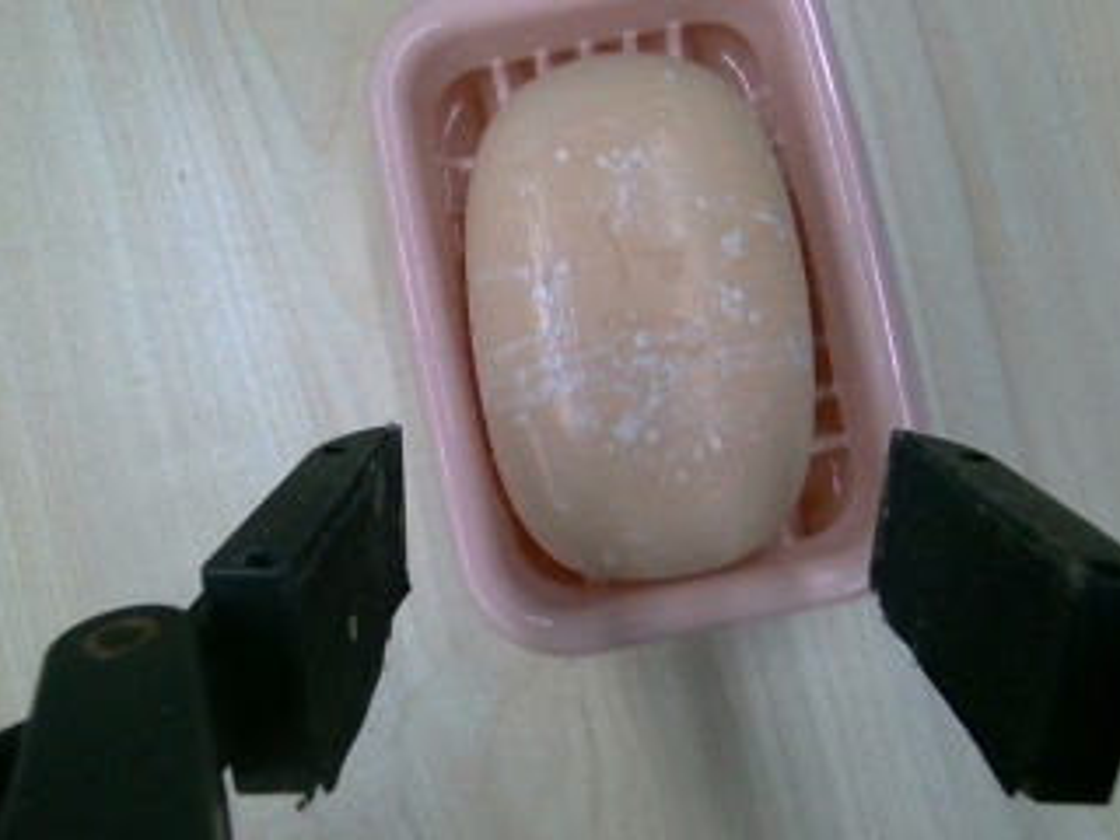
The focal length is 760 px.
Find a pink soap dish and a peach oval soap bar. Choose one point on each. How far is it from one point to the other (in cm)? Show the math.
Pink soap dish: pixel (411, 264), depth ~ 13.5 cm
Peach oval soap bar: pixel (635, 316), depth ~ 12.2 cm
Gap across the image ~ 4.0 cm
Depth gap = 13.5 - 12.2 = 1.3 cm
Total distance = sqrt(gap across the image**2 + depth gap**2) = sqrt(4.0**2 + 1.3**2) = 4.2 cm
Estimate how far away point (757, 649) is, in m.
0.163
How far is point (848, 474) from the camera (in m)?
0.144
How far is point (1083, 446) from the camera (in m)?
0.164
